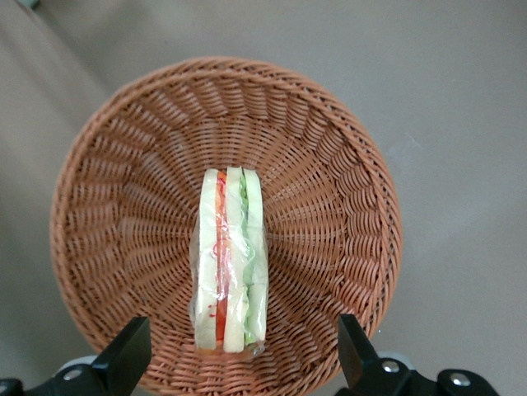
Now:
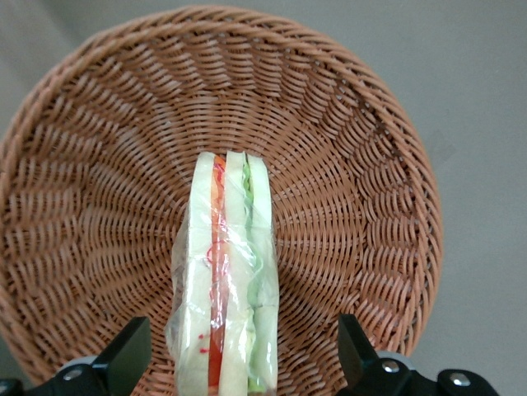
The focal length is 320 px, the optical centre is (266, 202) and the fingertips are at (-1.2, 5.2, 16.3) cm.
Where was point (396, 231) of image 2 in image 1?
[367, 222]
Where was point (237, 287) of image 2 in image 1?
[236, 271]
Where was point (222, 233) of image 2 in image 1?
[224, 232]
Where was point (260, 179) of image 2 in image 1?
[253, 188]
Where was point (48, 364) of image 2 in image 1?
[105, 337]
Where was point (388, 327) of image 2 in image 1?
[363, 300]
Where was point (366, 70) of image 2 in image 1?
[330, 97]
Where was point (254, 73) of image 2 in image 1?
[245, 102]
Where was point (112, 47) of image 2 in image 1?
[134, 96]
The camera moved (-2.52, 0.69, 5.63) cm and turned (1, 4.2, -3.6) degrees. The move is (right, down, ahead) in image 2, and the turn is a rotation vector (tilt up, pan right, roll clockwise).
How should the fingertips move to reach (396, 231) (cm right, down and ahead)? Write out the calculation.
Match in image 1: (367, 222)
Lens distortion: small
With the camera's turn undone = (367, 222) rotated by (-1, -4.2, 3.6) degrees = (340, 233)
Shift in x = 340 - 396 = -56 px
Pixels from centre = 340 - 266 = 74 px
Depth = (focal length × move right - pixels from centre × move ahead) / shift = (320 × (-2.52) - 74 × 5.63) / (-56) = (-806.4 - 416.62) / (-56) = -1223.02 / (-56) = 21.8 cm
Right of the camera = (x - centre x) × depth / focal length = (396 - 266) × 21.8 / 320 = 8.9 cm
Down from the camera = (y - centre y) × depth / focal length = (231 - 202) × 21.8 / 320 = 2.0 cm
From the fingertips = (right, down, depth) - fingertips = (8.9, 2.0, 21.8) - (-1.2, 5.2, 16.3) = (10.1, -3.2, 5.5) cm
Between the fingers? no
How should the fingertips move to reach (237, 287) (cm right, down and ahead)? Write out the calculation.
Match in image 1: (236, 271)
Lens distortion: small
With the camera's turn undone = (236, 271) rotated by (-1, -4.2, 3.6) degrees = (207, 275)
Shift in x = 207 - 237 = -30 px
Pixels from centre = 207 - 266 = -59 px
Depth = (focal length × move right - pixels from centre × move ahead) / shift = (320 × (-2.52) - (-59) × 5.63) / (-30) = (-806.4 - (-332.17)) / (-30) = -474.23 / (-30) = 15.8 cm
Right of the camera = (x - centre x) × depth / focal length = (237 - 266) × 15.8 / 320 = -1.4 cm
Down from the camera = (y - centre y) × depth / focal length = (287 - 202) × 15.8 / 320 = 4.2 cm
From the fingertips = (right, down, depth) - fingertips = (-1.4, 4.2, 15.8) - (-1.2, 5.2, 16.3) = (-0.2, -1.0, -0.5) cm
Between the fingers? maybe
